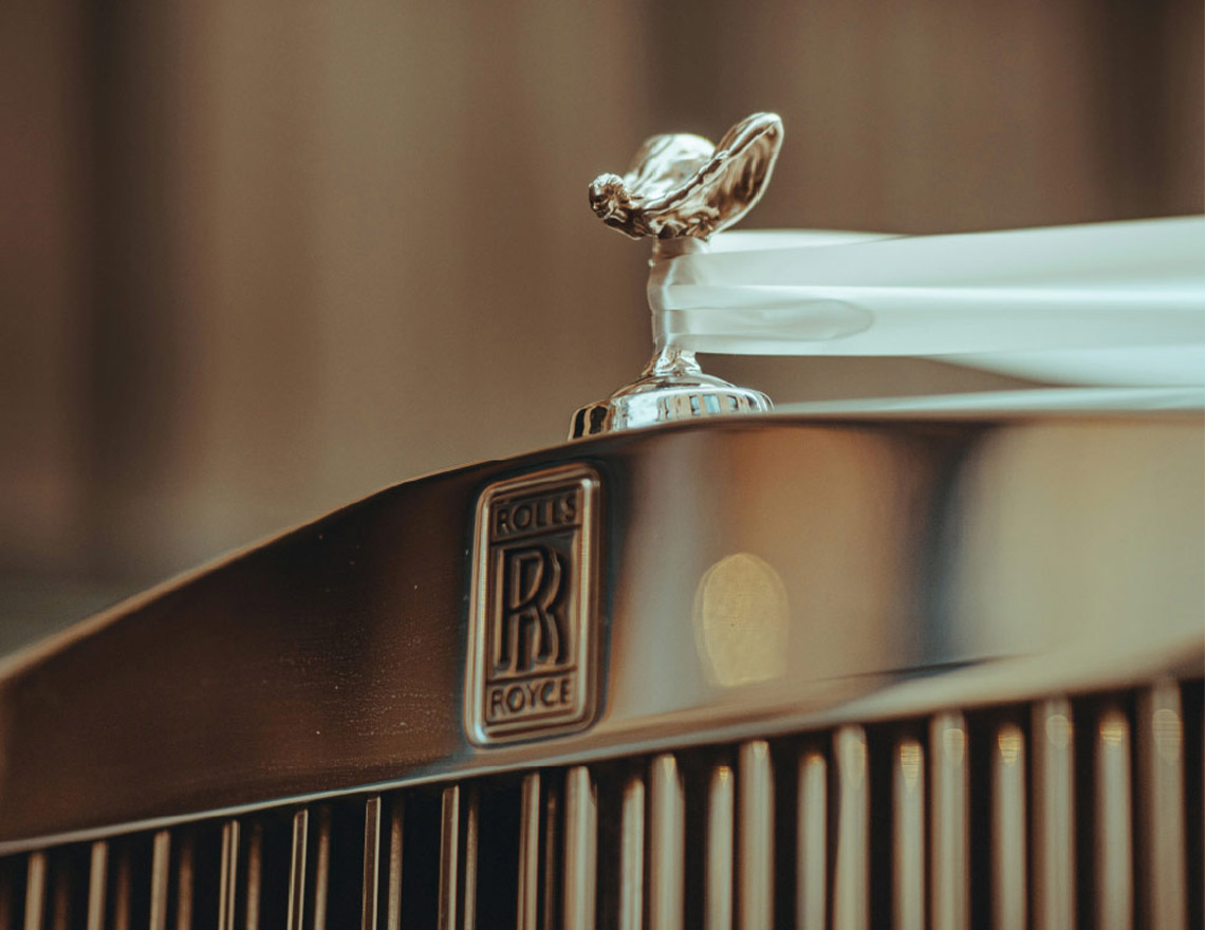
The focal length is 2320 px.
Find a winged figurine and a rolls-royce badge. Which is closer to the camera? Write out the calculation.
Winged figurine: at (689, 181), depth ≈ 96.8 cm
Rolls-royce badge: at (533, 608), depth ≈ 87.3 cm
Comparison: 87.3 < 96.8
Closer: rolls-royce badge
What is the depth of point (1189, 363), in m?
0.962
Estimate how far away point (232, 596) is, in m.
0.961
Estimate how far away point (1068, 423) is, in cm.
80.9
